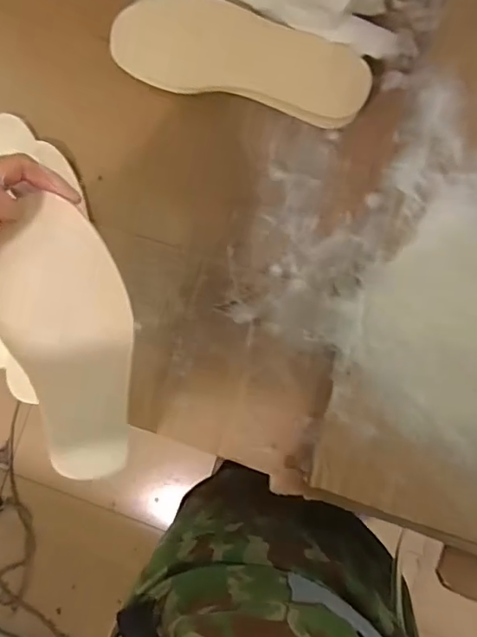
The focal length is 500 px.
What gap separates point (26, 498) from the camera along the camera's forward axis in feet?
4.16

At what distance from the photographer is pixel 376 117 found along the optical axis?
503 mm

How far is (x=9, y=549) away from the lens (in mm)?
1246

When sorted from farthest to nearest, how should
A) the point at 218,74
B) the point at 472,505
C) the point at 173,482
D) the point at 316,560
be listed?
1. the point at 173,482
2. the point at 218,74
3. the point at 316,560
4. the point at 472,505

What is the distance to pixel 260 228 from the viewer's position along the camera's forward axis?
0.51 m

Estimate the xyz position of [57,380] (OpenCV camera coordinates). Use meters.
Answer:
(-0.142, 0.049, 0.395)

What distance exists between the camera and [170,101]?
1.819 ft

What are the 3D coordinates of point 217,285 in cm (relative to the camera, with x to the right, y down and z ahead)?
(-2.1, -3.4, 51.4)

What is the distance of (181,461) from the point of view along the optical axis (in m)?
1.23

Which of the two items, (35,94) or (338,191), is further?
(35,94)

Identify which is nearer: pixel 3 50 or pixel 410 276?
pixel 410 276

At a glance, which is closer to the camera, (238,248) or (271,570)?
(271,570)

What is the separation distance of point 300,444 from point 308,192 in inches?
9.84

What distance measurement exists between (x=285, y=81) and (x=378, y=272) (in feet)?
0.73

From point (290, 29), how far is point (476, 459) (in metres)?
0.44

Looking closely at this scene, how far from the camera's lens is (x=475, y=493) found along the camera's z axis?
423 millimetres

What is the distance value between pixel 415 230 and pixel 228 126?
22.5 cm

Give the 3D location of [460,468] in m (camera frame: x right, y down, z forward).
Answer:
(0.191, 0.128, 0.428)

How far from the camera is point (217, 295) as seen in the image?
0.51 meters

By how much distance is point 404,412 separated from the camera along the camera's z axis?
1.444 feet

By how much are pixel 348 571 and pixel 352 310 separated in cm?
25.6

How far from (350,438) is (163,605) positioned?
20.7cm

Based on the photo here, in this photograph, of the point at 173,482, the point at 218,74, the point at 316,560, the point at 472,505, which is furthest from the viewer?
the point at 173,482
